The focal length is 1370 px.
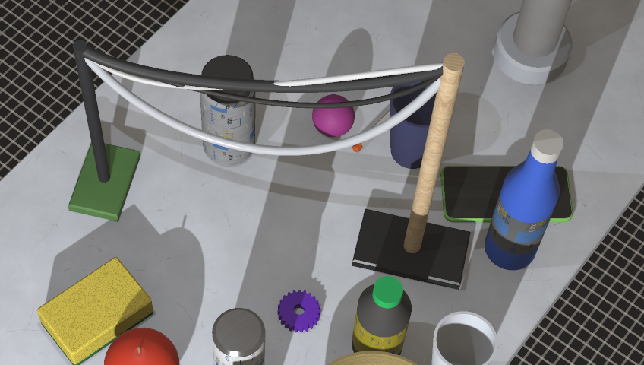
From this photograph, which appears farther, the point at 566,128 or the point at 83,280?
the point at 566,128

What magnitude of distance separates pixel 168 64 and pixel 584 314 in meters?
1.08

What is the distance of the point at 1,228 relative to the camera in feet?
5.08

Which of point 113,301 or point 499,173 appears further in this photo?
point 499,173

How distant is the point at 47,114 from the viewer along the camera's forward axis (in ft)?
8.50

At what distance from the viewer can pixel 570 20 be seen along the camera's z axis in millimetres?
1730

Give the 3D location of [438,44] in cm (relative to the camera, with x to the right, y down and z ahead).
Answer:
(14.5, -17.2, 170.2)

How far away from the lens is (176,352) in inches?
56.47

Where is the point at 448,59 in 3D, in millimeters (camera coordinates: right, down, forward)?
(114, -110, 1229)

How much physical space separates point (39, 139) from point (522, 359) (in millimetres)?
978

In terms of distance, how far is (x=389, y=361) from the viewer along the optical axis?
144.2 cm

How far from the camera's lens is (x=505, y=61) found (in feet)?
5.46

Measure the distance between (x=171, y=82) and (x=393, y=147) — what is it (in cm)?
34.1

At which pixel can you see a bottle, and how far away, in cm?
(525, 204), 142.7 cm

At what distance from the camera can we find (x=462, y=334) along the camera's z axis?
143.7 cm

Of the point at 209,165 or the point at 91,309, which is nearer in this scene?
the point at 91,309

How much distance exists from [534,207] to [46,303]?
1.735 ft

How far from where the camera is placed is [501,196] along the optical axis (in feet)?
4.79
